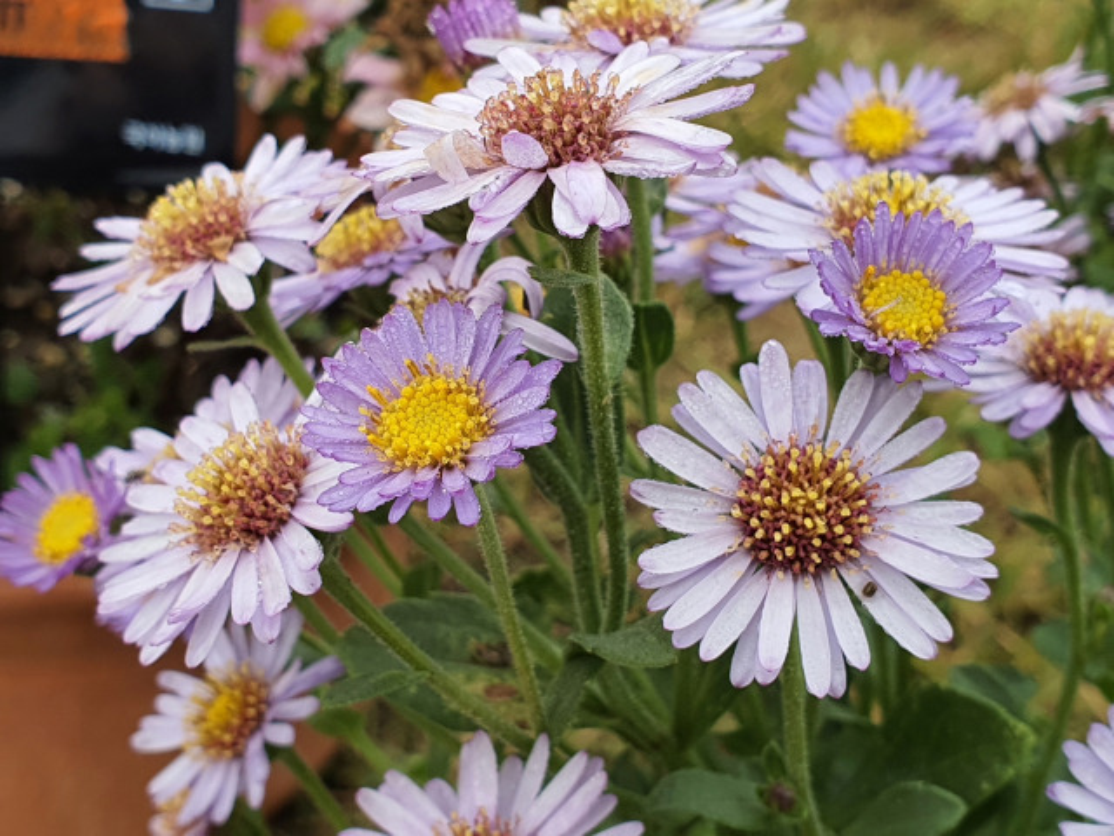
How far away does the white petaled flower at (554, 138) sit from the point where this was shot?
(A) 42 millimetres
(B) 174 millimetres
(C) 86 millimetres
B
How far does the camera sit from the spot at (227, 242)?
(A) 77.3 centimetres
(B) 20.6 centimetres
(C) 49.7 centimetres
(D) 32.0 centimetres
B
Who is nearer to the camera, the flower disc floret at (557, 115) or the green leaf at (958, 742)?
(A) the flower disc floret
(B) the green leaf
A
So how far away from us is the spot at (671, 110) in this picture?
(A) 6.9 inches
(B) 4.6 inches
A
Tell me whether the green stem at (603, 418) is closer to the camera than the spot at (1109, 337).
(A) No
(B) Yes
B
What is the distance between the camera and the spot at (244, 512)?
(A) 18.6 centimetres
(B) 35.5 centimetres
A
